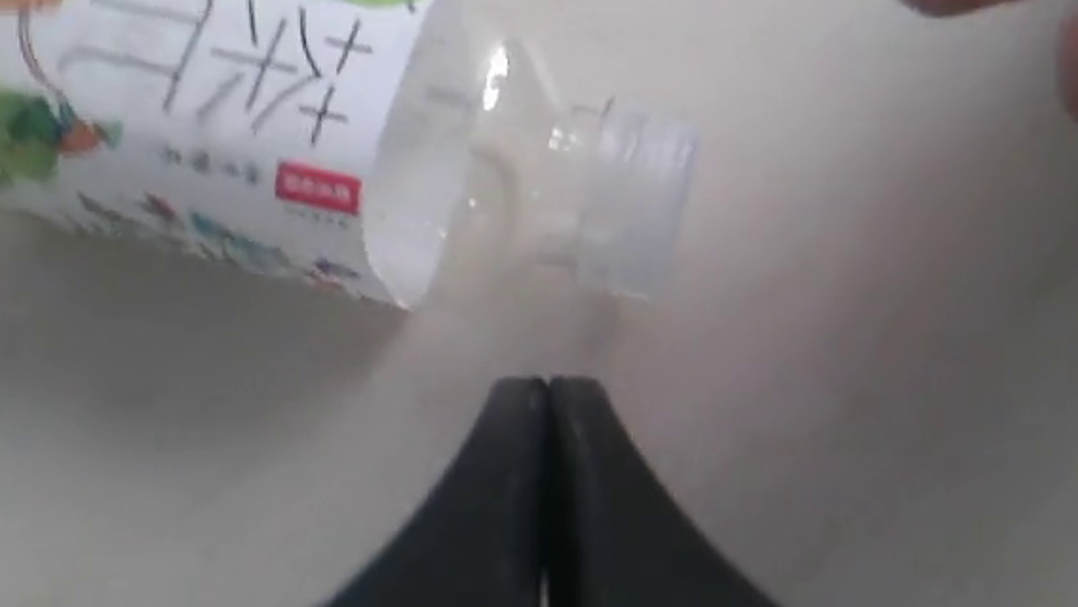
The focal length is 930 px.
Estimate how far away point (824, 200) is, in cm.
23.2
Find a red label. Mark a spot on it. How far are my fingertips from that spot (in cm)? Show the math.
Where the fingertips would meet: at (558, 449), depth ≈ 12.0 cm
Red label: at (307, 185), depth ≈ 17.8 cm
Ahead = object depth - fingertip depth = 17.8 - 12.0 = 5.8 cm
Right of the fingertips ≈ -4.7 cm
Down from the fingertips ≈ -3.5 cm
Distance = √(ahead² + right² + down²) = √(5.8² + (-4.7)² + (-3.5)²) = 8.2 cm
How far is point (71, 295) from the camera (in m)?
0.245
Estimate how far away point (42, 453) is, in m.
0.231
